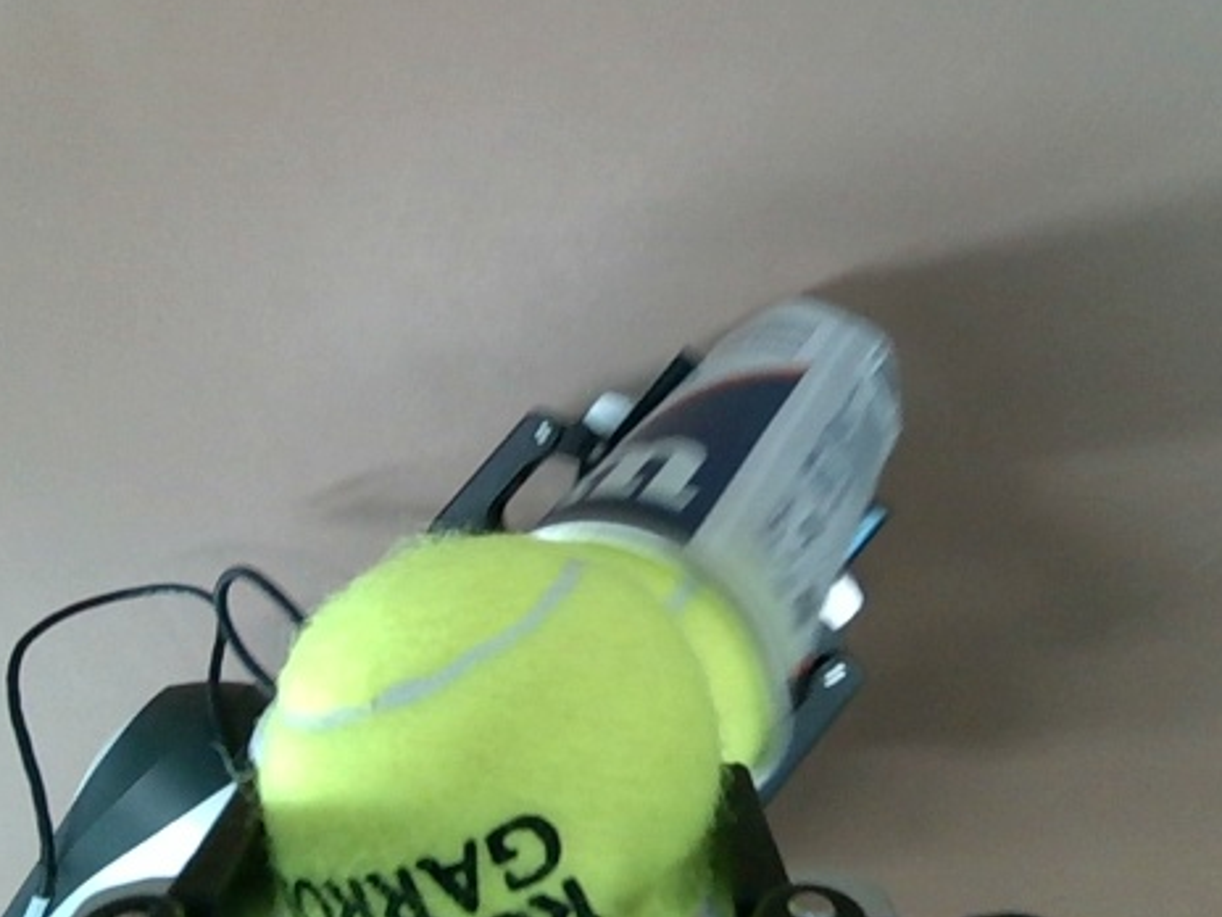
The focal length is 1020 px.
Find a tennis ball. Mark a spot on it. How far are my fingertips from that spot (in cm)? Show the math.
Where the fingertips would meet: at (497, 807), depth ≈ 16.4 cm
Tennis ball: at (491, 749), depth ≈ 12.3 cm
Forward = object depth - fingertip depth = 12.3 - 16.4 = -4.1 cm
Right of the fingertips ≈ 0.2 cm
Down from the fingertips ≈ -2.2 cm
Distance = sqrt(forward^2 + right^2 + down^2) = sqrt((-4.1)^2 + 0.2^2 + (-2.2)^2) = 4.7 cm
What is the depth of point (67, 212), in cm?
56.2
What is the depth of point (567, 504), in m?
0.265
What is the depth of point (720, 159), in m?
0.384
